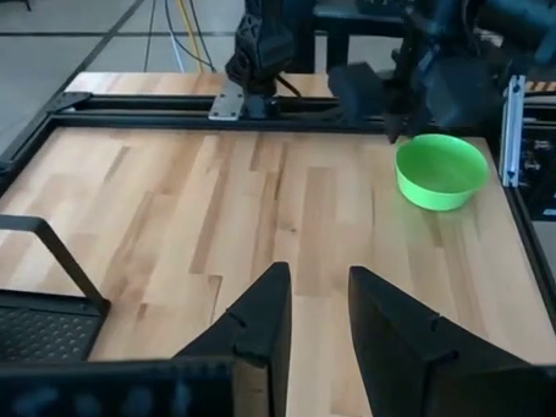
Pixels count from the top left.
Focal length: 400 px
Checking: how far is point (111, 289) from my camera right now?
Around 470 millimetres
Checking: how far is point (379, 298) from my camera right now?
Around 82 millimetres
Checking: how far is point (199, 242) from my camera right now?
Around 509 millimetres
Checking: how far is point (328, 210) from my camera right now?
Around 531 millimetres
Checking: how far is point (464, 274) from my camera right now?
Around 452 millimetres
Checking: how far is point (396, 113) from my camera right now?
Around 406 millimetres
